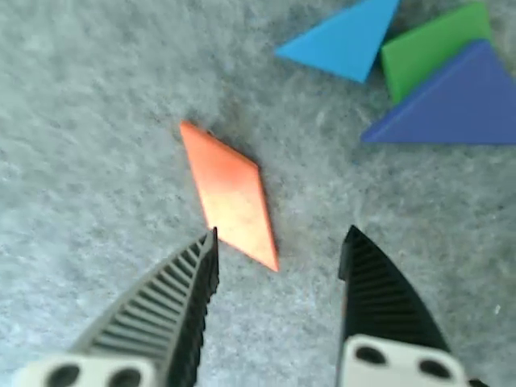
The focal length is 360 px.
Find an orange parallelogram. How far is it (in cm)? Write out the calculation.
Location: (229, 194)
Edge pixels: (200, 204), (262, 187)
Span in pixels = √((262 - 200)² + (204 - 187)²) = 64 px
True span ≈ 2.7 cm
Distance from the camera = focal length · true span / span in pixels = 360 · 2.7 / 64 = 15.2 cm
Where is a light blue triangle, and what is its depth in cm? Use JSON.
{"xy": [346, 40], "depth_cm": 12.2}
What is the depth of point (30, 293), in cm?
17.4
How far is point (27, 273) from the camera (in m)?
0.170
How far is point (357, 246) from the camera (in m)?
0.116
